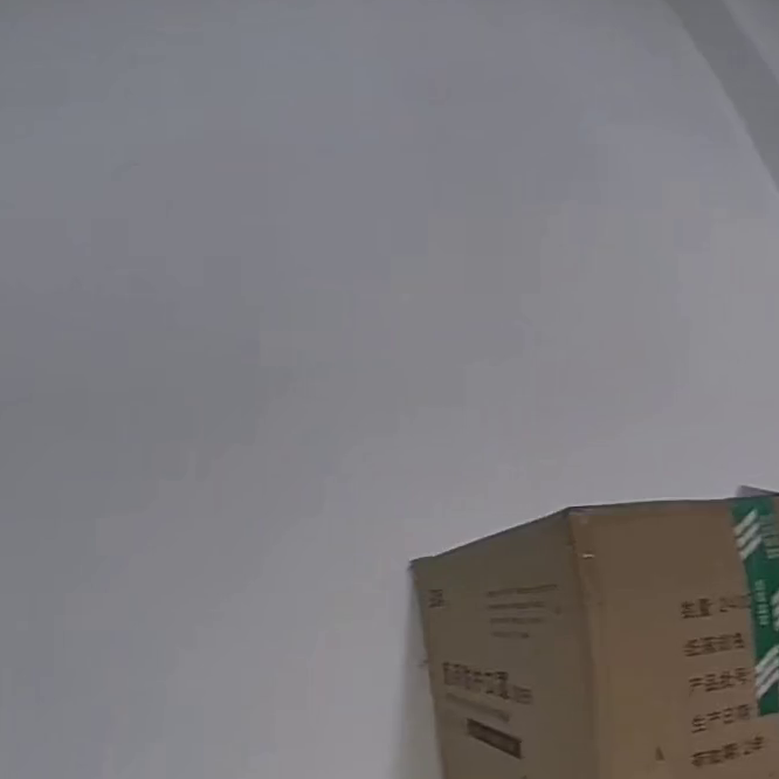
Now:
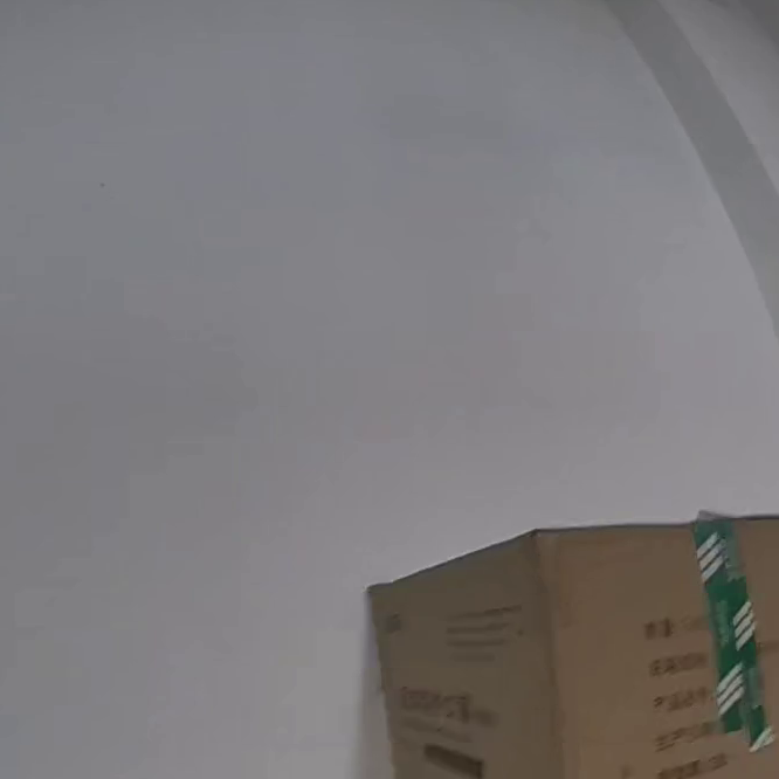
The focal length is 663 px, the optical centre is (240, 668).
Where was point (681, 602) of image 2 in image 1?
[719, 581]
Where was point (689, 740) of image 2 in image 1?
[725, 723]
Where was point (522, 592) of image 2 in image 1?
[556, 571]
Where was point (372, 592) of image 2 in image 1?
[415, 566]
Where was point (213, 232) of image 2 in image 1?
[247, 208]
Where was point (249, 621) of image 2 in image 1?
[293, 597]
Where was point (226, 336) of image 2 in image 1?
[264, 312]
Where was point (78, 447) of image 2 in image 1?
[120, 427]
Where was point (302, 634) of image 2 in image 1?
[345, 609]
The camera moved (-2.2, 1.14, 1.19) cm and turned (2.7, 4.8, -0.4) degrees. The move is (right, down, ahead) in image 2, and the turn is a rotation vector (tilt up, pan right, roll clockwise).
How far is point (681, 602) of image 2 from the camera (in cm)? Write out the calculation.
Same point in image 1: (719, 581)
Lens distortion: too large to triangulate
Depth by eye ≈ 64.5 cm
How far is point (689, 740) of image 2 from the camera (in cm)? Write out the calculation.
Same point in image 1: (725, 723)
Lens distortion: too large to triangulate
Depth by eye ≈ 64.6 cm
